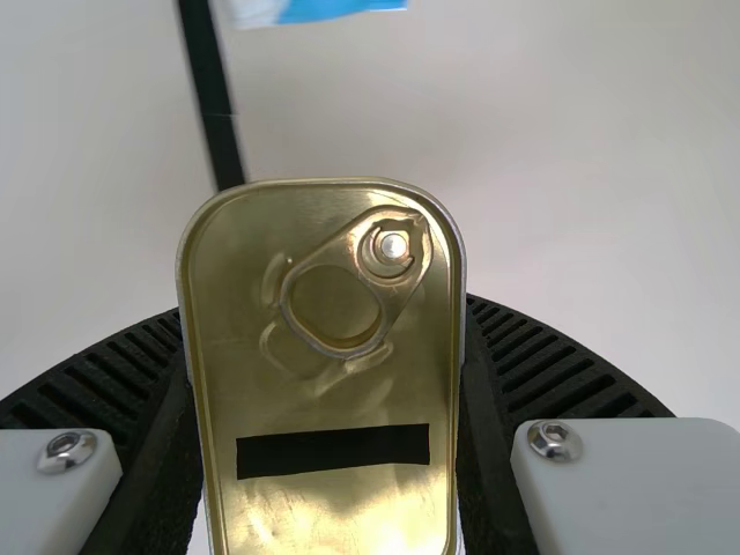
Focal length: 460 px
Prompt: Compute the real length of the short black strip. Roughly is fine. Tell me briefly.
Response: The real-world length of the short black strip comes to approximately 4 centimeters.

